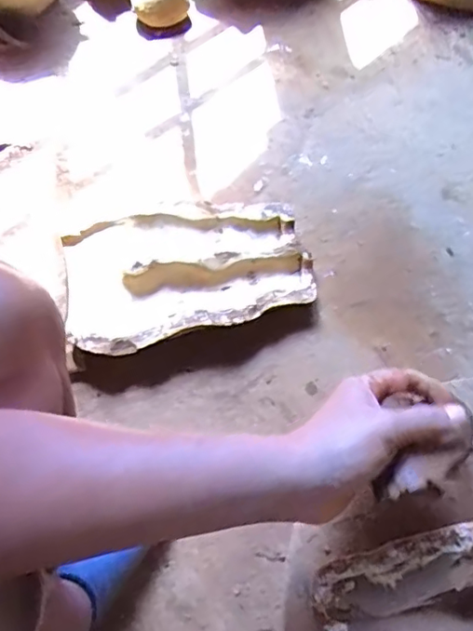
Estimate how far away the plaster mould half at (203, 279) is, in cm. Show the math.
Edge pixels: (66, 321), (311, 255)
True size ≈ 37.9 cm
Size in the image = sqrt((311 - 66)^2 + (321 - 255)^2) = 254 px
Focal length ≈ 550 px
Depth = focal length * true size / size in the image = 550 * 37.9 / 254 = 82.1 cm
